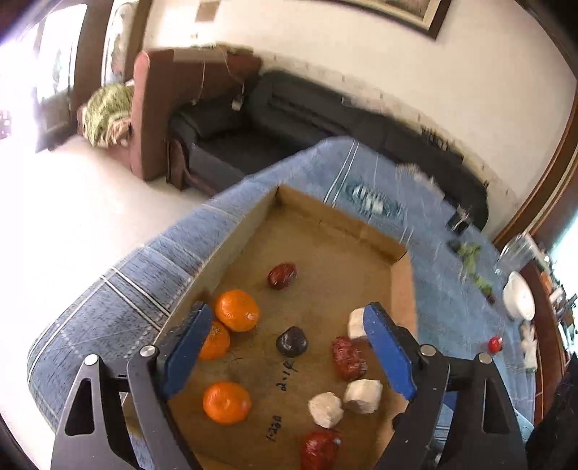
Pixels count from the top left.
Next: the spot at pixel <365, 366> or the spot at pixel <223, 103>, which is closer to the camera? the spot at pixel <365, 366>
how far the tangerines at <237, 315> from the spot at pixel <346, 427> 14.0 cm
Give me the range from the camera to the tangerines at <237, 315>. 16.0 cm
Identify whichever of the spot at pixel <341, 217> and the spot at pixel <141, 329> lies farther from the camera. the spot at pixel <341, 217>
